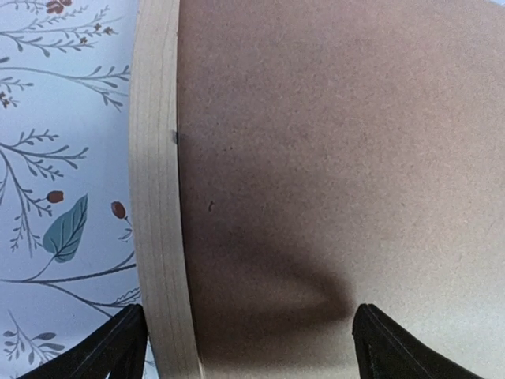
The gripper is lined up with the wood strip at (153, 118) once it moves 3.7 cm to the left and 6.9 cm up.
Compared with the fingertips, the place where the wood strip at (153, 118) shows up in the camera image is higher.
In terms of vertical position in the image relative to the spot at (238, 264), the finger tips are further down.
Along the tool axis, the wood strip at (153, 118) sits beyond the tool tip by 3.4 cm.
